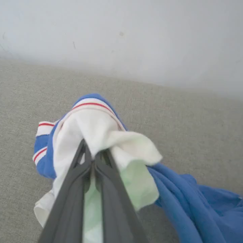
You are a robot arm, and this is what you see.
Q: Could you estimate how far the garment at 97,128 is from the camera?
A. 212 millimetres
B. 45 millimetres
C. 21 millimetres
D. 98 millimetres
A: D
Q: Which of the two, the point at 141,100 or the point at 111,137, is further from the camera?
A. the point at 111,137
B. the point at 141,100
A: B
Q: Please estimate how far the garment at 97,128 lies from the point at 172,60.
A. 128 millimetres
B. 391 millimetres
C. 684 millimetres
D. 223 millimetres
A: B
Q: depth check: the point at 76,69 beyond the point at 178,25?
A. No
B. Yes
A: B
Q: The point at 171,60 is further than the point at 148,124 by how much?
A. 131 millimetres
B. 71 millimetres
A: A
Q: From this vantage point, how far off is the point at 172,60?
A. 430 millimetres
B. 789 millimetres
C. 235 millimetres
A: A
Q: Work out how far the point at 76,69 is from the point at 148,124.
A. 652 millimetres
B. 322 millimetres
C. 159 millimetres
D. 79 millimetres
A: B
